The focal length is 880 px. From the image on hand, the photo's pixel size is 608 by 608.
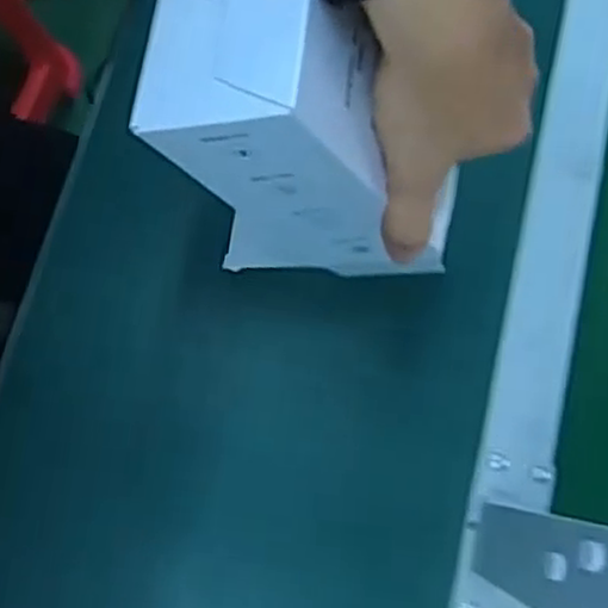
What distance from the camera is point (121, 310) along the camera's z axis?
0.633 metres

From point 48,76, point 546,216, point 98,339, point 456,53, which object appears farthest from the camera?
point 48,76

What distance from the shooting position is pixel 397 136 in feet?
1.133

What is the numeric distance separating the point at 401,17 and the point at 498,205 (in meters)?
0.326

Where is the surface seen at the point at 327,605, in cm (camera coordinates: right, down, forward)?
(1.5, 19.7, 62.9)

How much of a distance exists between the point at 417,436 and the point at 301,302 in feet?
0.406

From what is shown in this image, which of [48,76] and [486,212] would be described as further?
[48,76]

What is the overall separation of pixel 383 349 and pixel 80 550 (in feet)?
0.811

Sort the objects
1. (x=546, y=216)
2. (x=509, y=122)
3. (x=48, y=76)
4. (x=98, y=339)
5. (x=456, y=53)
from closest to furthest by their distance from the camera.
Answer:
(x=456, y=53), (x=509, y=122), (x=546, y=216), (x=98, y=339), (x=48, y=76)

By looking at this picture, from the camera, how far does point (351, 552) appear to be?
63.9 centimetres

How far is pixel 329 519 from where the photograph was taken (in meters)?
0.645

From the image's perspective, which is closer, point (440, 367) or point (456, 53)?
point (456, 53)

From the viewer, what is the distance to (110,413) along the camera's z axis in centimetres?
63.9

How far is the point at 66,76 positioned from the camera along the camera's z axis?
1352 millimetres

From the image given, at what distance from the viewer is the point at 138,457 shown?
64.2 cm

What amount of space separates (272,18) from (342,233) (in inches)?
4.99

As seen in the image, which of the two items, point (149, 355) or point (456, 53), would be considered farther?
point (149, 355)

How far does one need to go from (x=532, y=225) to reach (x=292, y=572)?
28.5 centimetres

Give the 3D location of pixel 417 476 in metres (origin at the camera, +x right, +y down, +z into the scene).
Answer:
(0.078, 0.117, 0.642)

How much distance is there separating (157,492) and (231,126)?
1.269ft

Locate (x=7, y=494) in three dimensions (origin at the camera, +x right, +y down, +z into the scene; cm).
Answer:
(-20.0, 12.6, 61.7)

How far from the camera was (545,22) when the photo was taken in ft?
2.126

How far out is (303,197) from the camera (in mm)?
375
